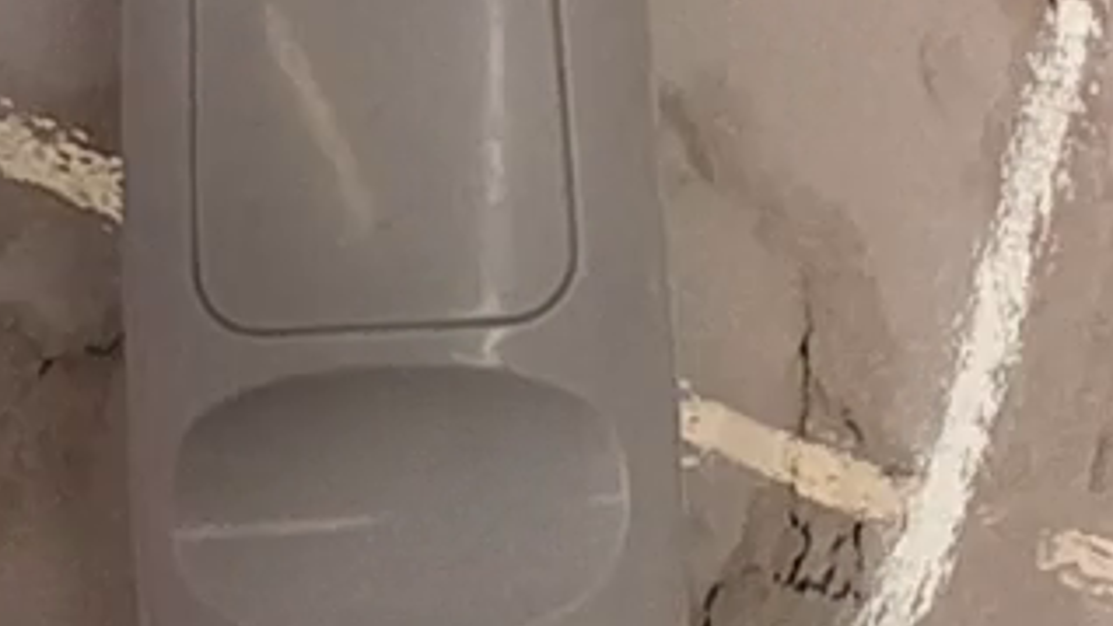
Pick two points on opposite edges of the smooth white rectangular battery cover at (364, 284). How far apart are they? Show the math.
Physical size ≈ 4.1 cm
Edges: (124, 298), (662, 267)
Size in the image = sqrt((662 - 124)^2 + (298 - 267)^2) = 539 px
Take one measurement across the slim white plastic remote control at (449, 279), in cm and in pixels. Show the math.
Physical size ≈ 4.1 cm
Edges: (123, 300), (661, 266)
Size in the image = sqrt((661 - 123)^2 + (300 - 266)^2) = 539 px
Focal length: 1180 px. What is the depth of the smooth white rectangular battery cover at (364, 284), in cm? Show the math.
Distance from the camera = focal length * physical size / size in the image = 1180 * 4.1 / 539 = 9.0 cm
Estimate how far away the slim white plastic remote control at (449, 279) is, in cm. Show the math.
Distance from the camera = focal length * physical size / size in the image = 1180 * 4.1 / 539 = 9.0 cm
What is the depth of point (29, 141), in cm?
13.1
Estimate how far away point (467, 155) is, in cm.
8.3
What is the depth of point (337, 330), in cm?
8.1
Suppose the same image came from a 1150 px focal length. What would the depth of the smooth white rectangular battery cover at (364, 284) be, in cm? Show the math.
Distance from the camera = focal length * physical size / size in the image = 1150 * 4.1 / 539 = 8.7 cm
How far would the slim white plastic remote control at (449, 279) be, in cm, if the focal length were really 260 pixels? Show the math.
Distance from the camera = focal length * physical size / size in the image = 260 * 4.1 / 539 = 2.0 cm
